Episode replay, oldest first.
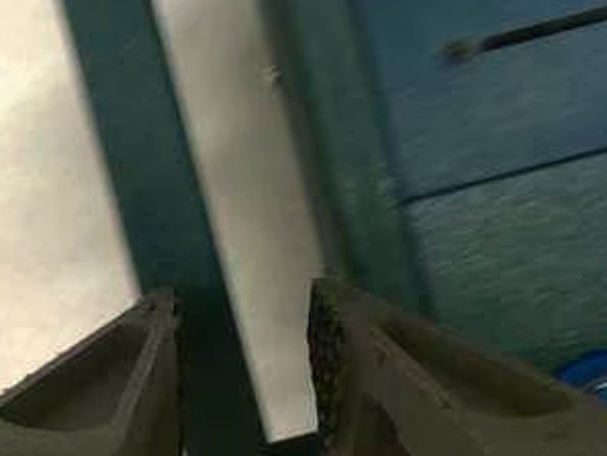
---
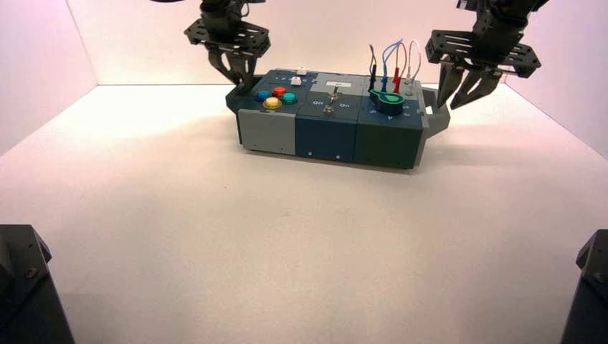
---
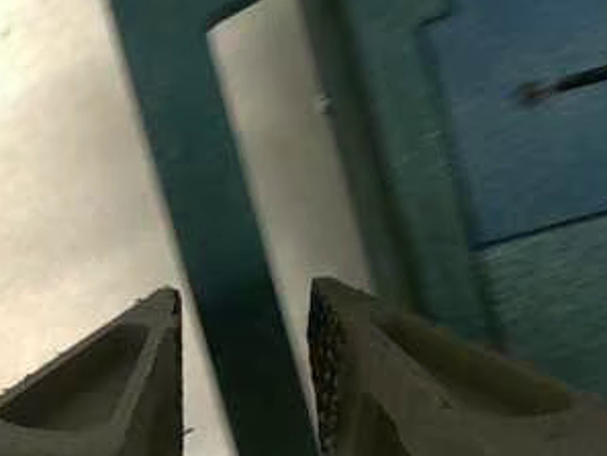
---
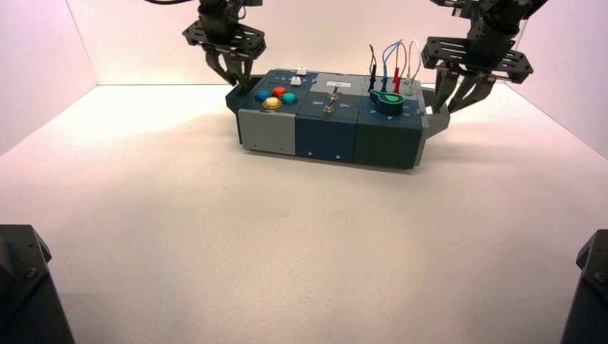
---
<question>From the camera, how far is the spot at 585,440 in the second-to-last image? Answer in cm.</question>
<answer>8.7 cm</answer>
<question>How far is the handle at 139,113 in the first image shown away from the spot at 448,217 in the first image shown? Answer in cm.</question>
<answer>5.5 cm</answer>
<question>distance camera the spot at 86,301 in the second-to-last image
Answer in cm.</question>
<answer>23.4 cm</answer>
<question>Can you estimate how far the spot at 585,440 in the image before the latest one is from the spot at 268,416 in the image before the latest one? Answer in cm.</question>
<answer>7.4 cm</answer>
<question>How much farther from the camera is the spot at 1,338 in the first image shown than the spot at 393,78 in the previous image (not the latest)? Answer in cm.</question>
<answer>9.3 cm</answer>
